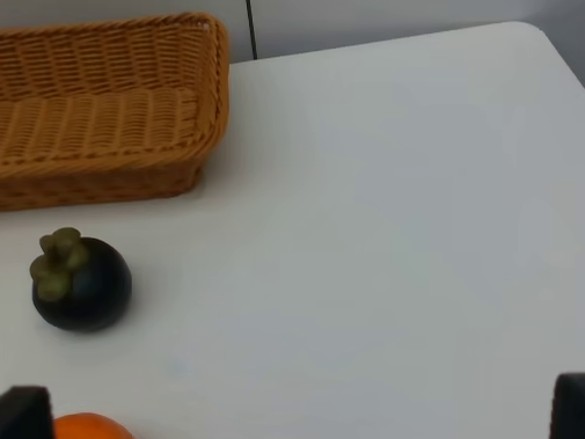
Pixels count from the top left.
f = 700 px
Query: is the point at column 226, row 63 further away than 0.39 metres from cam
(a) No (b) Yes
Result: (b) Yes
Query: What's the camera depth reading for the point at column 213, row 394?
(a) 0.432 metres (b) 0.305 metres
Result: (a) 0.432 metres
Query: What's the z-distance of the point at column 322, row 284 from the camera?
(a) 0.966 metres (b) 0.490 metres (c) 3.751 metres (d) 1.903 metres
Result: (b) 0.490 metres
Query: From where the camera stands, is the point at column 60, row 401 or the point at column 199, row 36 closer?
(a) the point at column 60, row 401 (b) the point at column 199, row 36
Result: (a) the point at column 60, row 401
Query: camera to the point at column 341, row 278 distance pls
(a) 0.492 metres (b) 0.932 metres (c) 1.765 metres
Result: (a) 0.492 metres
